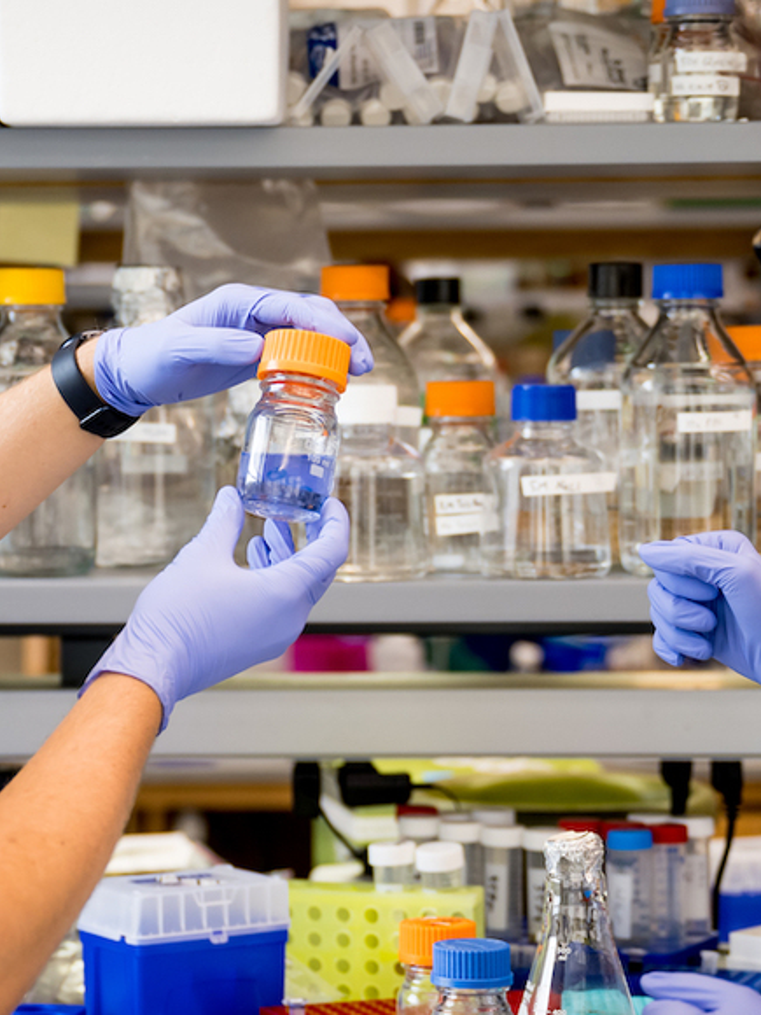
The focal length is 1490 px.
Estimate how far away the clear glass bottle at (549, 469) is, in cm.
181.9
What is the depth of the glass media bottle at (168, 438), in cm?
187.4
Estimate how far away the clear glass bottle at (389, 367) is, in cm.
185.5
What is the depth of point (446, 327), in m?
2.160
